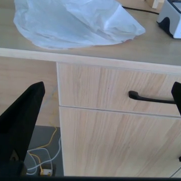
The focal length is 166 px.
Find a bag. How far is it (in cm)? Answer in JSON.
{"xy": [73, 22], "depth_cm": 27.7}
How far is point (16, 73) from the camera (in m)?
0.936
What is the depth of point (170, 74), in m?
0.323
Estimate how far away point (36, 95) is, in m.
0.111
